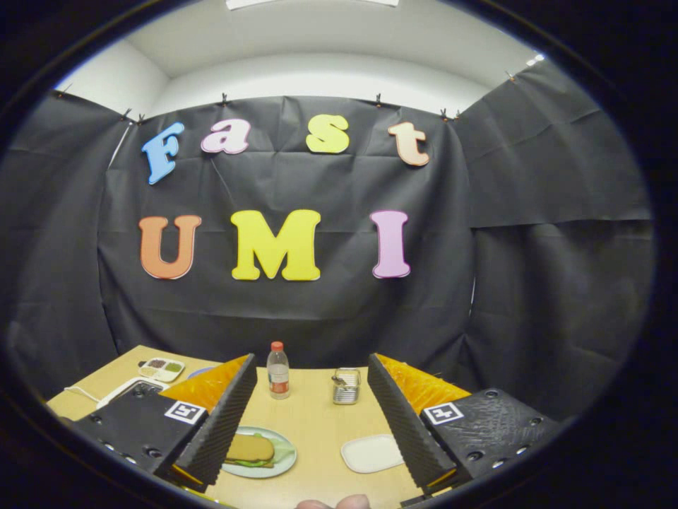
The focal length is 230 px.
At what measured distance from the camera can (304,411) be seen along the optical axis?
487mm

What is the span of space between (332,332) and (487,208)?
2.981ft

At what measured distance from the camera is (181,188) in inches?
31.59

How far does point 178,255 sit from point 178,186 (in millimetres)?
363

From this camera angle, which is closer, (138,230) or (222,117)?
(138,230)

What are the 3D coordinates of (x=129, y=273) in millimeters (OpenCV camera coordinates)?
(-945, 96, 697)

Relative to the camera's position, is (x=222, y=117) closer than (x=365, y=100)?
Yes

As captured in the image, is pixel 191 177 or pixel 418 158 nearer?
pixel 191 177

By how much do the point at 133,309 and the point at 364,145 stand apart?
54.76 inches

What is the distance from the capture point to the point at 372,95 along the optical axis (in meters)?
0.916

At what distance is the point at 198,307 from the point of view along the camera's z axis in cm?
80.5

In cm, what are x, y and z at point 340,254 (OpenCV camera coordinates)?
(0.5, -0.2, 91.6)

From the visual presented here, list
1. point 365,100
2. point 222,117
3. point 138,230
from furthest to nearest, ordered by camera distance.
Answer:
point 365,100, point 222,117, point 138,230

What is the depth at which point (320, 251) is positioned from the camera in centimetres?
90.8

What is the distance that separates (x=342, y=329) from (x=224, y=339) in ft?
1.672

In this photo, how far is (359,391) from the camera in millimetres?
608

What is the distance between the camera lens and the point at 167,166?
770 mm

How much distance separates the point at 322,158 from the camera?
89.8cm

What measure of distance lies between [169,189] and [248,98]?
0.668m

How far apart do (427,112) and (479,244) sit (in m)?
0.843

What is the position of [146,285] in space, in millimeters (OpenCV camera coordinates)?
(-851, 154, 733)

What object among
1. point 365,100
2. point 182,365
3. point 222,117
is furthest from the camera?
point 365,100

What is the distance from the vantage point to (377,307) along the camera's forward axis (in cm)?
93.4
